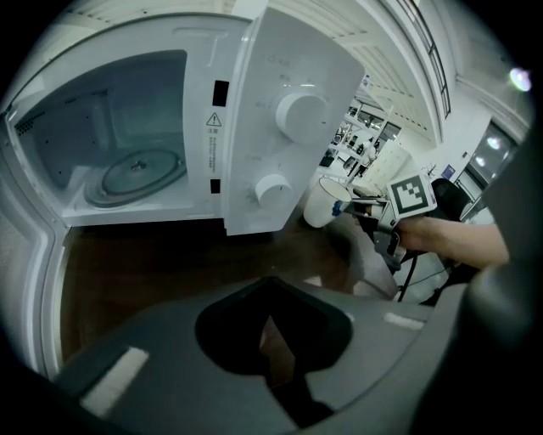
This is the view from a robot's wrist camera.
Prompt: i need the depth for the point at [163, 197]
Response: ~15.4 centimeters

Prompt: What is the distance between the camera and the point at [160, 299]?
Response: ~11.8 centimeters

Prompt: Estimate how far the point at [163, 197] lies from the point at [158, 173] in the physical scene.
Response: ~7.7 centimeters

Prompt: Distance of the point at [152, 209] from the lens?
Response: ~13.7 centimeters

